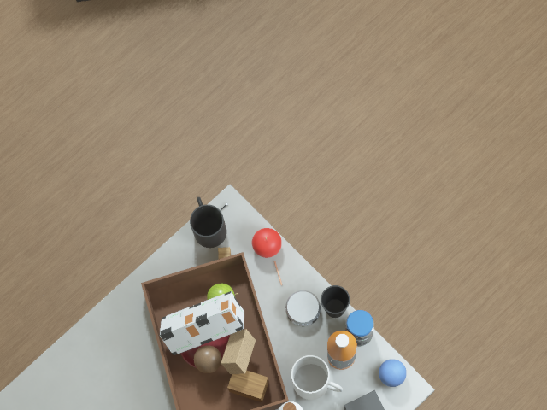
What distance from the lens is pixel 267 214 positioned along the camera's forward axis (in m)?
4.065

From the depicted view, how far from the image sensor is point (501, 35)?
4.210m

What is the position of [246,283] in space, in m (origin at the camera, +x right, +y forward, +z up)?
(-0.067, 3.200, -0.194)

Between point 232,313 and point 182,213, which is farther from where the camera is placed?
point 182,213

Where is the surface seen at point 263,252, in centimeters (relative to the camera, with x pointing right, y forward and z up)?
(-2.4, 316.7, -11.6)

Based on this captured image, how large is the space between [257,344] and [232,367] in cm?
13.8

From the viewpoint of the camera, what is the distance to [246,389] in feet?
10.034

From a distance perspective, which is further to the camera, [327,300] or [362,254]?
[362,254]

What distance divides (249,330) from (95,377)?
0.392 metres

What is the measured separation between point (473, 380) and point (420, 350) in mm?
183

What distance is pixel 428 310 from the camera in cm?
395.4

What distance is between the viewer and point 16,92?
422.3cm

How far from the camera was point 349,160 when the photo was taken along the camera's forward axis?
4.107m

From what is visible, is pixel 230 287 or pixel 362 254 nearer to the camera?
pixel 230 287

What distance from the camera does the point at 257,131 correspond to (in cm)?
414.8

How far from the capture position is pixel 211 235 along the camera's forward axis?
3.136 m

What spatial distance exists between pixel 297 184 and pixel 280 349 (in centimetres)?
102.9
